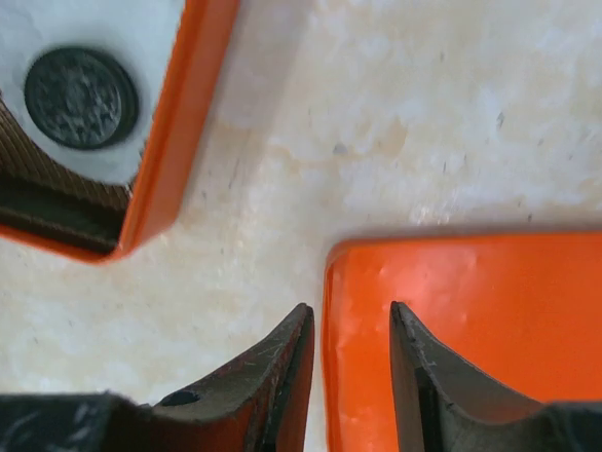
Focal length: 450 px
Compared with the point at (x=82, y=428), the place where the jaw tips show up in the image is higher.
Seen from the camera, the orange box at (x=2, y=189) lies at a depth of 7.7 inches.
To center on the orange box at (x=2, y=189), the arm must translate left.
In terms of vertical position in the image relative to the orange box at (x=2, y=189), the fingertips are further down.
